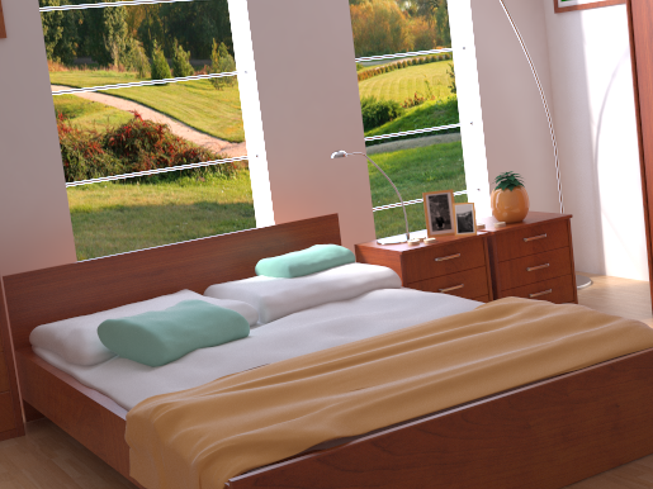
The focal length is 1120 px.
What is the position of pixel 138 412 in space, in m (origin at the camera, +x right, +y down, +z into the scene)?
(-0.50, 0.45, 3.07)

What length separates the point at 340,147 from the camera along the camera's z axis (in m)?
5.14

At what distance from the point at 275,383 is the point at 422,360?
0.42m

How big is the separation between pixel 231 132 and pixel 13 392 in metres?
3.24

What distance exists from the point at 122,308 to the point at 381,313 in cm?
99

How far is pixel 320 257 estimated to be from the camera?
176 inches

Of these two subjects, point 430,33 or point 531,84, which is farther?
point 430,33

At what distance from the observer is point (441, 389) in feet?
9.63

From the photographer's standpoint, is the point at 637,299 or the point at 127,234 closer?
the point at 637,299

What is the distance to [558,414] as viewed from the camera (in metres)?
2.98

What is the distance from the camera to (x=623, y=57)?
5228mm

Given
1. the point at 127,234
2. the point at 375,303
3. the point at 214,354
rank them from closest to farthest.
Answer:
the point at 214,354 < the point at 375,303 < the point at 127,234

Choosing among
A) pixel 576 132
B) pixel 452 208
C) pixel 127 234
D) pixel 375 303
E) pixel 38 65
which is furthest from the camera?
pixel 127 234

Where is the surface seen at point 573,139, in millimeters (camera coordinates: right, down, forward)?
(1255, -531, 5639)

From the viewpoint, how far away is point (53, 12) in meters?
6.55

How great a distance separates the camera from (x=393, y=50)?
7261mm

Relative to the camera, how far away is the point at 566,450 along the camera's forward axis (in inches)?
118

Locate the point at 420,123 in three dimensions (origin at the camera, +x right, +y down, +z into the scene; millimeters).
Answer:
(618, -797, 7353)

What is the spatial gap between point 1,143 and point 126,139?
2.41 m

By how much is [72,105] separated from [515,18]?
2.68 metres

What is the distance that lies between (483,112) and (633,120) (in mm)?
730

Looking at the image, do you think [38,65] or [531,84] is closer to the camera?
[38,65]

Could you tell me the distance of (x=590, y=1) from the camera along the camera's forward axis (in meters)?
5.34
